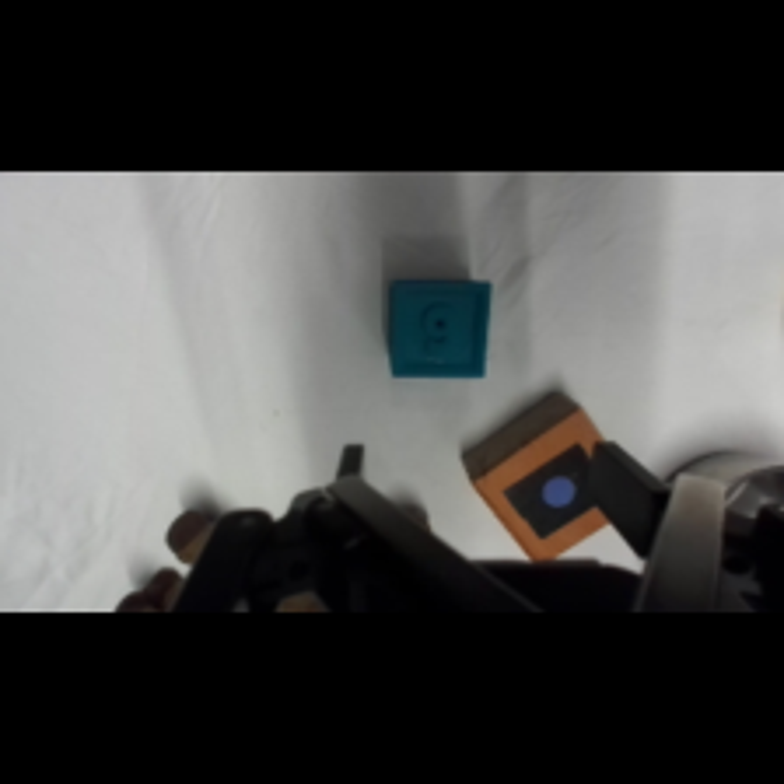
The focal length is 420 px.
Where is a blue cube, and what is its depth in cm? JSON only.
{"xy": [435, 330], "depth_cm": 24.7}
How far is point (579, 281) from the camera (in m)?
0.29
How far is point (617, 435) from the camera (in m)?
0.32
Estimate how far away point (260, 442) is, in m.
0.31
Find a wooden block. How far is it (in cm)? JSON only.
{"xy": [551, 488], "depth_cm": 28.6}
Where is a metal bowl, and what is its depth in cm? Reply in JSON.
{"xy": [757, 491], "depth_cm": 32.2}
